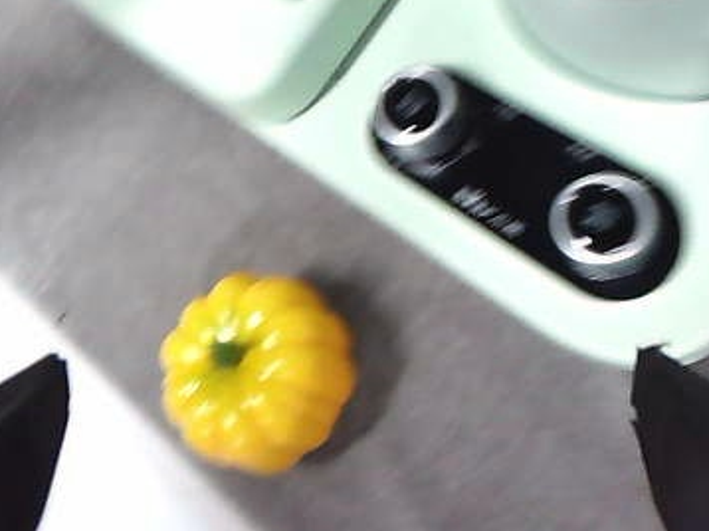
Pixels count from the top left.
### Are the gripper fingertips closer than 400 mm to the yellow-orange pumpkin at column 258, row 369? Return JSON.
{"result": true}

